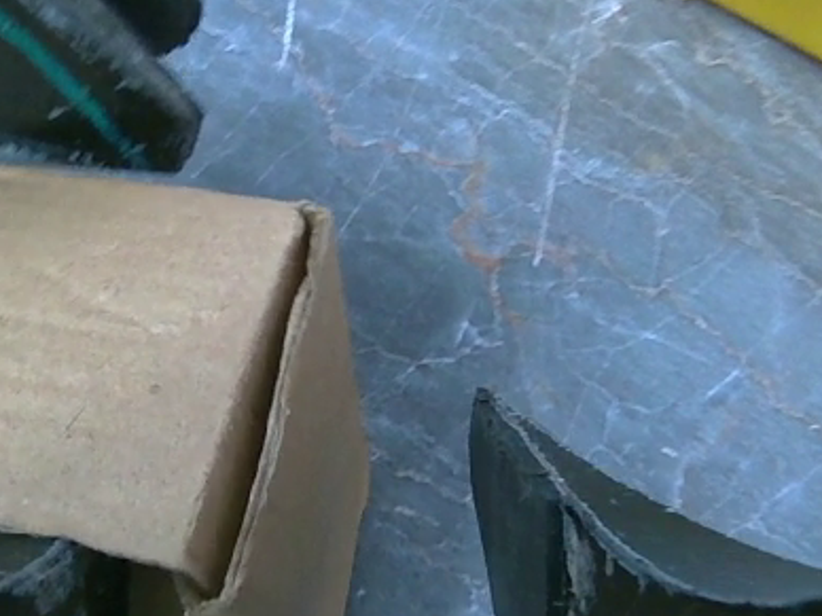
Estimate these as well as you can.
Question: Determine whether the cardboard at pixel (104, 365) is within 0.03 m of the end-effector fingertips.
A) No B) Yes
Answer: A)

